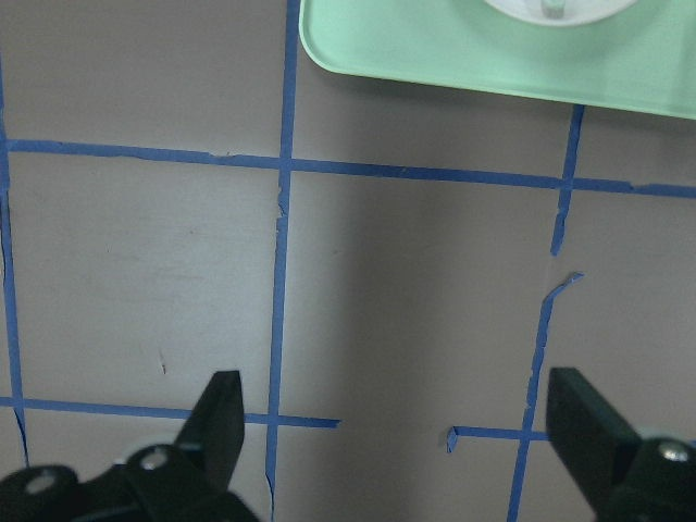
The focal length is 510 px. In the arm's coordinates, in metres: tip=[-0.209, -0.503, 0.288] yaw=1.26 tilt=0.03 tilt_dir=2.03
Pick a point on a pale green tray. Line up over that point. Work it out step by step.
Pale green tray: pixel (629, 60)
Where the gripper would land: (369, 244)
Offset right in the image ~ 0.208 m
Offset up in the image ~ 0.147 m
Image right, in the arm's axes = (cos(yaw), sin(yaw)) = (cos(1.26), sin(1.26)) = (0.306, 0.952)
Image up, in the arm's axes = (-sin(yaw), cos(yaw)) = (-0.952, 0.306)
Move = offset right * image right + offset up * image up = 0.208 * (0.306, 0.952) + 0.147 * (-0.952, 0.306) = (-0.076, 0.243) m
Goal = tip + move = (-0.209, -0.503) + (-0.076, 0.243) = (-0.285, -0.260) m
Length of the move = sqrt((-0.076)**2 + 0.243**2) = 0.255 m
Lined up to begin with (within 0.02 m)? 0.255 >= 0.02, so no
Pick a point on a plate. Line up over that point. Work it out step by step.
Plate: pixel (559, 19)
Where the gripper would land: (369, 244)
Offset right in the image ~ 0.149 m
Offset up in the image ~ 0.177 m
Image right, in the arm's axes = (cos(yaw), sin(yaw)) = (cos(1.26), sin(1.26)) = (0.306, 0.952)
Image up, in the arm's axes = (-sin(yaw), cos(yaw)) = (-0.952, 0.306)
Move = offset right * image right + offset up * image up = 0.149 * (0.306, 0.952) + 0.177 * (-0.952, 0.306) = (-0.123, 0.196) m
Goal = tip + move = (-0.209, -0.503) + (-0.123, 0.196) = (-0.332, -0.307) m
Length of the move = sqrt((-0.123)**2 + 0.196**2) = 0.231 m
Lined up to begin with (within 0.02 m)? 0.231 >= 0.02, so no
